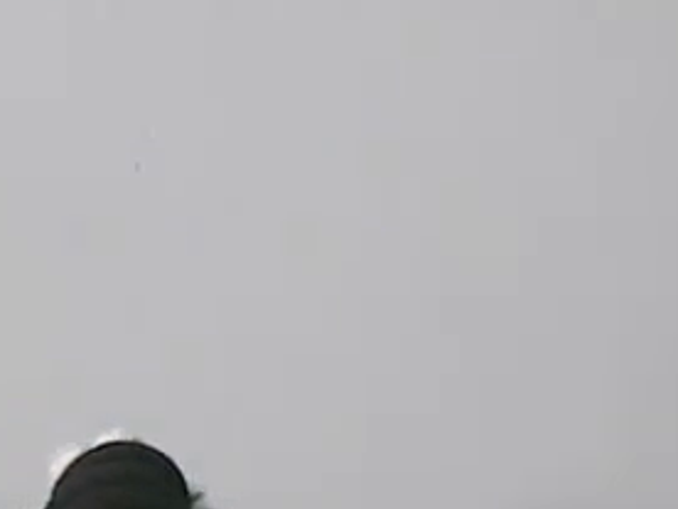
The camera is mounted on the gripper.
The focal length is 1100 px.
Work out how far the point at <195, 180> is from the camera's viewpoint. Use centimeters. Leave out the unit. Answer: 43.3
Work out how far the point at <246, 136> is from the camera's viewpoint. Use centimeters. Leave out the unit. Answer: 42.3
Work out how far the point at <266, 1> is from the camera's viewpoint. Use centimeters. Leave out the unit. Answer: 40.5
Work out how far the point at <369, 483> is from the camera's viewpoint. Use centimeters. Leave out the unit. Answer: 47.3
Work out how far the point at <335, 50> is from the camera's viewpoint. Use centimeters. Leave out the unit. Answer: 40.6
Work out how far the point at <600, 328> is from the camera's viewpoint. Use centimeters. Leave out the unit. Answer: 42.7
